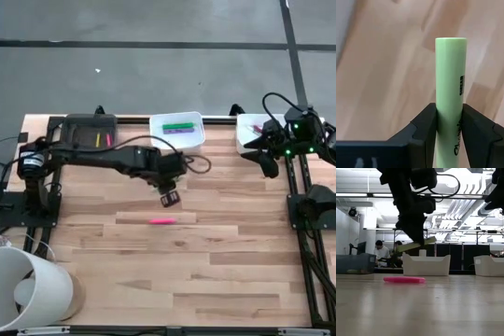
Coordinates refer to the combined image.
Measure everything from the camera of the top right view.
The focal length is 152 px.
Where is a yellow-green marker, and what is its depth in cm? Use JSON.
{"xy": [451, 74], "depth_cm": 8.1}
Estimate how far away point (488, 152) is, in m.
0.064
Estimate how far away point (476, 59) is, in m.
0.202
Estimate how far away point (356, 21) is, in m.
0.210
